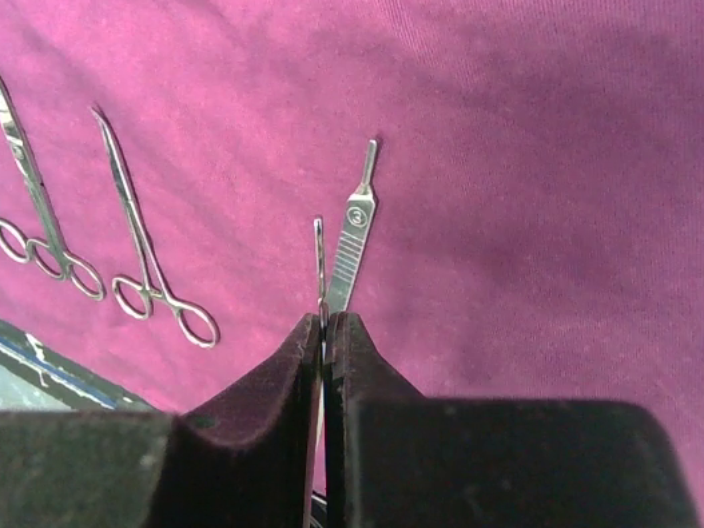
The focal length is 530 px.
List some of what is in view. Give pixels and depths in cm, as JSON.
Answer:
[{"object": "laid scalpel", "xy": [352, 237], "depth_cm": 17.2}]

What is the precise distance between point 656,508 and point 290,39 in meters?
0.134

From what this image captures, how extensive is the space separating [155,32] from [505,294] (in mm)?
131

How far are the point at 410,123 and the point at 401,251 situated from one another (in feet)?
0.145

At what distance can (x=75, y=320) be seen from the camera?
1.050 feet

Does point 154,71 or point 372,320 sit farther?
point 372,320

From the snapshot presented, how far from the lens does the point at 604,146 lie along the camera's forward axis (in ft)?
0.387

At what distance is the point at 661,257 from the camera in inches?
5.03

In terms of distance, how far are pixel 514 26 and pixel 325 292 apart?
10.7 cm

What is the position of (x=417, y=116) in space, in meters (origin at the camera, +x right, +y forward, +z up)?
(0.017, 0.135, 0.038)

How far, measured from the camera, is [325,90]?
5.62 inches

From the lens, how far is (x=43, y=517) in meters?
0.029

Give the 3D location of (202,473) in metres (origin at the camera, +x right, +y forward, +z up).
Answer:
(-0.009, 0.033, -0.013)

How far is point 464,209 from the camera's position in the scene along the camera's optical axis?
0.480 feet

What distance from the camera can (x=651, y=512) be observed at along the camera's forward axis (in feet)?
0.097

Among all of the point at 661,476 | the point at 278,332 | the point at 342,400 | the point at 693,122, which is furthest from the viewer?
the point at 278,332

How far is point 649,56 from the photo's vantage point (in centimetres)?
10.3

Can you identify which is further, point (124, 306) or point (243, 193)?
point (124, 306)
